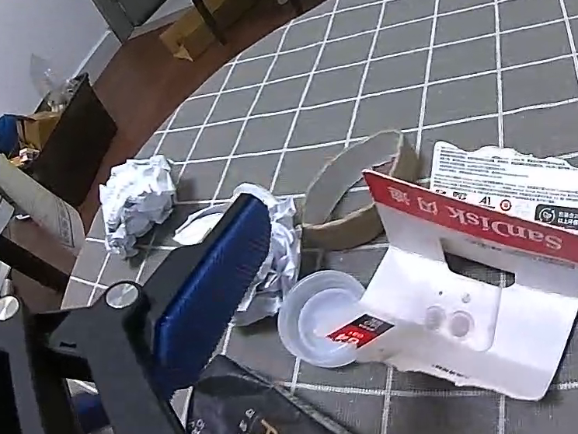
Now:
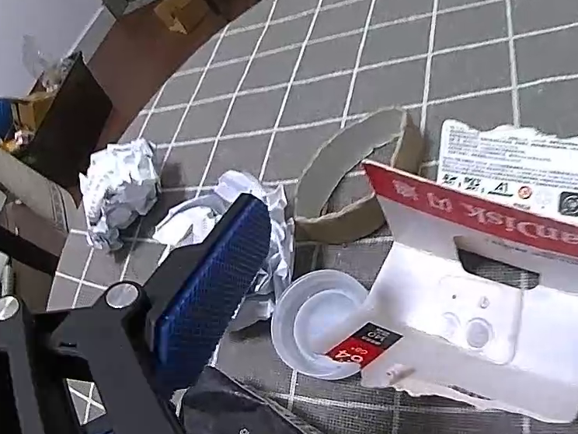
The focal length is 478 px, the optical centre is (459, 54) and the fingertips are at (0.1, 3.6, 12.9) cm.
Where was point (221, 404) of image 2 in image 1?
[229, 389]
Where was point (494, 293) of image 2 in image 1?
[475, 290]
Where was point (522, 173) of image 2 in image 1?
[503, 188]
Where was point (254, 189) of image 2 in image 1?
[266, 200]
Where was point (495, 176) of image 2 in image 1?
[479, 190]
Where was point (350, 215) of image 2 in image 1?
[352, 222]
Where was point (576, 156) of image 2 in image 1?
[551, 173]
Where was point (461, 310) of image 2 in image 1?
[446, 304]
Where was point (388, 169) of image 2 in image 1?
[383, 177]
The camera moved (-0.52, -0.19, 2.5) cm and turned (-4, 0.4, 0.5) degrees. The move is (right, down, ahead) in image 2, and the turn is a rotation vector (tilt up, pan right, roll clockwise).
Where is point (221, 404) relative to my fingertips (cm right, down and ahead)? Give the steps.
Match in image 1: (229, 389)
Lens distortion: too large to triangulate
Depth by eye ≈ 11.0 cm
Right of the camera ≈ -7.8 cm
Down from the camera ≈ 11.5 cm
From the fingertips = (right, down, depth) − fingertips = (-7.8, 11.5, 11.0) − (0.1, 3.6, 12.9) = (-7.9, 7.9, -1.9) cm
Between the fingers? no
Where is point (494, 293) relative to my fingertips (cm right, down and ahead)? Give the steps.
Match in image 1: (475, 290)
Lens distortion: large, but it mostly cancels out here
Without the rotation = (475, 290) rotated by (4, -0.4, -0.5) degrees = (473, 250)
Parallax in y = 250 − 293 = -43 px
Pixels from centre = 250 − 54 = 196 px
Depth = (focal length × move down − pixels from centre × move ahead) / parallax = (478 × (-0.19) − 196 × 2.5) / (-43) = (-90.82 − 490) / (-43) = -580.82 / (-43) = 13.5 cm
Right of the camera ≈ 1.1 cm
Down from the camera ≈ 7.4 cm
From the fingertips = (right, down, depth) − fingertips = (1.1, 7.4, 13.5) − (0.1, 3.6, 12.9) = (1.0, 3.8, 0.6) cm
Between the fingers? no
